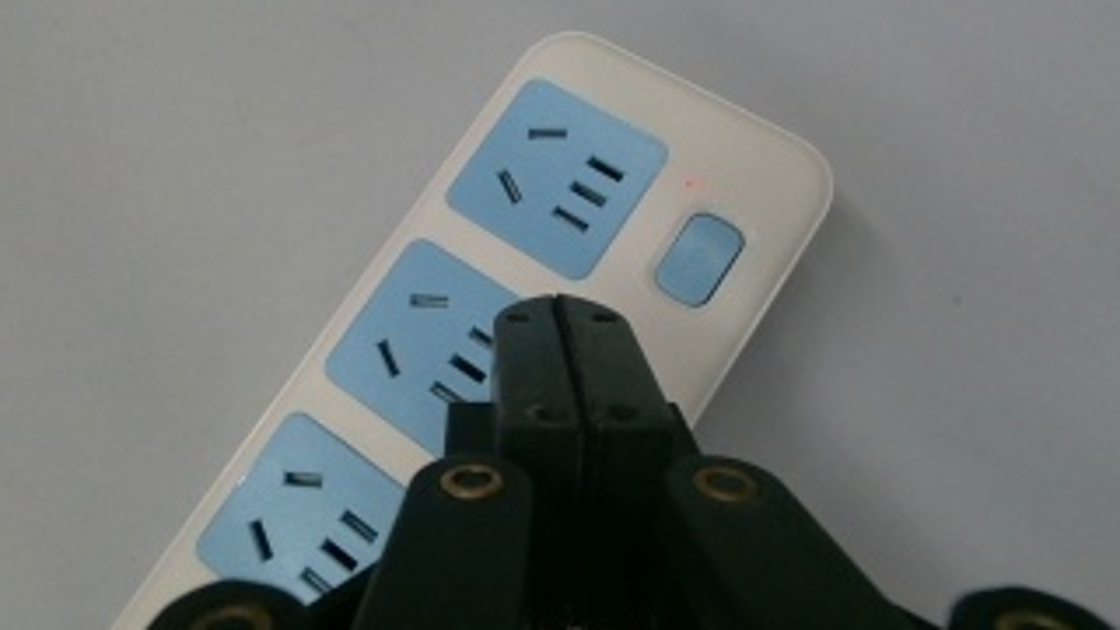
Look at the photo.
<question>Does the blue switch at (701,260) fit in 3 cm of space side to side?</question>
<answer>yes</answer>
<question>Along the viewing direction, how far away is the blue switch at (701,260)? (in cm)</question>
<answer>Somewhere near 14.4 cm.</answer>
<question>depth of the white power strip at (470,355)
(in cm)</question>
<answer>Looks like 14.6 cm.</answer>
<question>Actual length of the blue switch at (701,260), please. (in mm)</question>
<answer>Roughly 18 mm.</answer>
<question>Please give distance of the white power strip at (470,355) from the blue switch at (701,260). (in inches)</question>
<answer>About 1.9 in.</answer>
